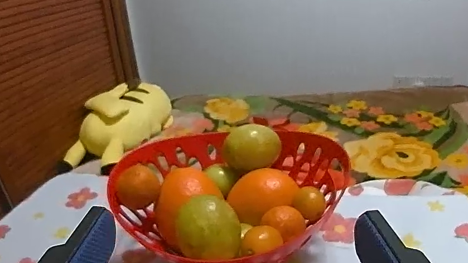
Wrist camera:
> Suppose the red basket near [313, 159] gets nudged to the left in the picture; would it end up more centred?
yes
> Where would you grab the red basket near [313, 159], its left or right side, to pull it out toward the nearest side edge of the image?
right
